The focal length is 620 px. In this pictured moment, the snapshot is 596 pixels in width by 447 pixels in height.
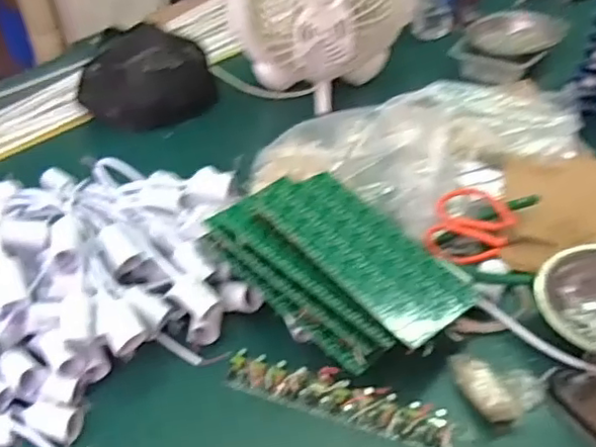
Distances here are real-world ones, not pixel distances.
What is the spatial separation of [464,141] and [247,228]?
320 millimetres

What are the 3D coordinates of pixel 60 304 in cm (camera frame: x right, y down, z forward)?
(-22.8, 7.7, 56.4)

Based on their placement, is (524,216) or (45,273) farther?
(524,216)

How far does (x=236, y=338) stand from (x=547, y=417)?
284 mm

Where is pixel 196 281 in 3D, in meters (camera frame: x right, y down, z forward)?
(-0.101, 0.058, 0.602)

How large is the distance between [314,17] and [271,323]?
1.434ft

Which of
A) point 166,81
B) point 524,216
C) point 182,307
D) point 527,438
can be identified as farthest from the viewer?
point 166,81

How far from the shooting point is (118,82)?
99.2 centimetres

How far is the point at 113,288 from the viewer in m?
0.58

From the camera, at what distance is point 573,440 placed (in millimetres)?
526

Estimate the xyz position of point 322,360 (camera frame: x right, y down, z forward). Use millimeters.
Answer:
(21, 129, 577)

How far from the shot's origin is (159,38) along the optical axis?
1022 mm

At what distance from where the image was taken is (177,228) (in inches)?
25.73

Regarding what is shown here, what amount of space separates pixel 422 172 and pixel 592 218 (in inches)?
7.00

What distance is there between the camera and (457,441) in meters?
0.54

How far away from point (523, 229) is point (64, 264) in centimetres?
48.7

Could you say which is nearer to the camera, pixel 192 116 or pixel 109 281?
pixel 109 281

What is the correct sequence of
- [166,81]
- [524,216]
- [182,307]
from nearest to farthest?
[182,307], [524,216], [166,81]

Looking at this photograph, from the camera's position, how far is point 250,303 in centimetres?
61.8

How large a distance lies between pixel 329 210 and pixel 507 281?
0.622 feet

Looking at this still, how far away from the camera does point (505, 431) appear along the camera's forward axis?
0.54m

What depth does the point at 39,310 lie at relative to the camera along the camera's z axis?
0.56 m

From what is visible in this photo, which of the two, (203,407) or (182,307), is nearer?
(203,407)
